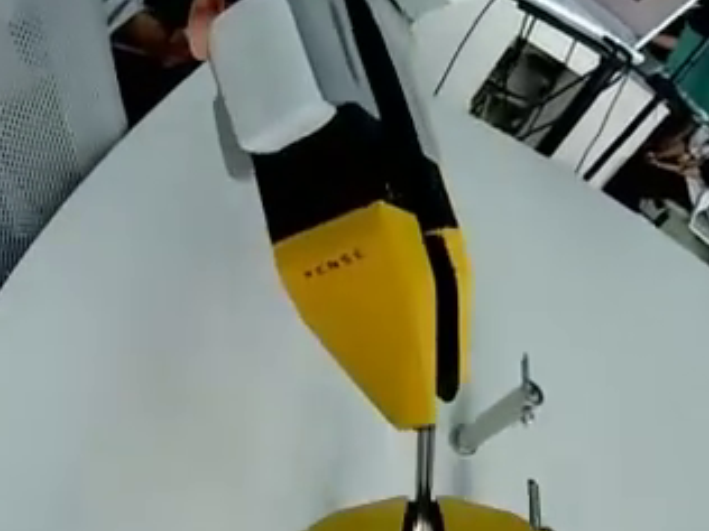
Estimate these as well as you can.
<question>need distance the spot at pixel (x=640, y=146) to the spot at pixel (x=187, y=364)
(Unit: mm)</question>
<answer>2379</answer>
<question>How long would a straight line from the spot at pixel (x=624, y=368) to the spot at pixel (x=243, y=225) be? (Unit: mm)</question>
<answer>326</answer>
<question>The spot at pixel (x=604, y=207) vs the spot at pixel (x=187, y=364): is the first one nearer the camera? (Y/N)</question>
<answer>N</answer>
